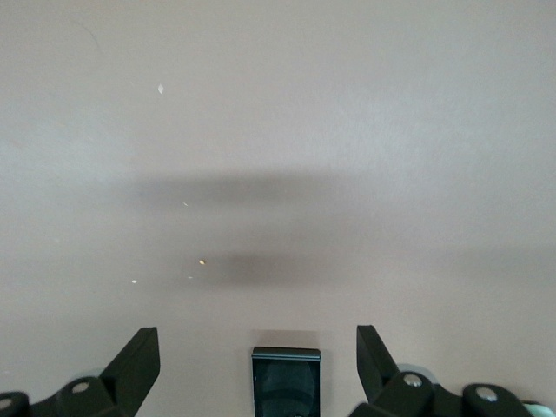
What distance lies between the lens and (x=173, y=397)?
1.234 ft

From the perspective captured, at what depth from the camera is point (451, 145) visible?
0.306m

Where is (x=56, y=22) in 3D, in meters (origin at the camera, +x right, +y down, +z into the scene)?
(-0.225, -0.188, 0.334)

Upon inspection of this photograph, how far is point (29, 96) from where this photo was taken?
34.8 centimetres

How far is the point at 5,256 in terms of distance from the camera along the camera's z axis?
1.234 feet

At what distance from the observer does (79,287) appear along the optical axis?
371mm

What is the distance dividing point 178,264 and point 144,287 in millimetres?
48

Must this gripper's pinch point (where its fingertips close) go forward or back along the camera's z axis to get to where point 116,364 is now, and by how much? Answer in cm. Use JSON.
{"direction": "back", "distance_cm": 4.7}

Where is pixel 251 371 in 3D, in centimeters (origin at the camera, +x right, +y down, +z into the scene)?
(-3.1, 17.4, 36.1)

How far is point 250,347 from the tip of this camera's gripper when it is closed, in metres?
0.213

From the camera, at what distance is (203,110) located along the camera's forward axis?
1.077 ft

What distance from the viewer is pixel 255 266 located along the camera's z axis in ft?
1.129

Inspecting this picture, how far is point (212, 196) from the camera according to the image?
0.339m

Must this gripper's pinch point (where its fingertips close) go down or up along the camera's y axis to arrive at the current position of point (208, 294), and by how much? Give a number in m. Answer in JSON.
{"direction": "down", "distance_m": 0.029}

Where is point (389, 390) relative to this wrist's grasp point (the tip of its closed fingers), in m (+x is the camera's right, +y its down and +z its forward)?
(0.044, -0.006, -0.064)

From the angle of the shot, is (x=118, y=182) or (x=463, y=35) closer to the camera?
(x=463, y=35)

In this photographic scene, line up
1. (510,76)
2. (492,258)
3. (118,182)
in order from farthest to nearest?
(118,182)
(492,258)
(510,76)

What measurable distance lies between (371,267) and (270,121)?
0.173 m

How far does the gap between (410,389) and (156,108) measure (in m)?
0.324

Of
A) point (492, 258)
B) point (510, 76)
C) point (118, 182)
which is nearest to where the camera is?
point (510, 76)

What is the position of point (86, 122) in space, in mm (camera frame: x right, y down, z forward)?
(-200, -90, 344)

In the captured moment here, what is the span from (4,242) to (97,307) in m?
0.128

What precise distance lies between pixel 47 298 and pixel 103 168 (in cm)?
16.7

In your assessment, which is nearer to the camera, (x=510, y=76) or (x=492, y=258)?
(x=510, y=76)

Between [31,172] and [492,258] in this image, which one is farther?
[31,172]

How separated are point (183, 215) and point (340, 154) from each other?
0.556 ft

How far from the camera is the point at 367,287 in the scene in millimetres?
333
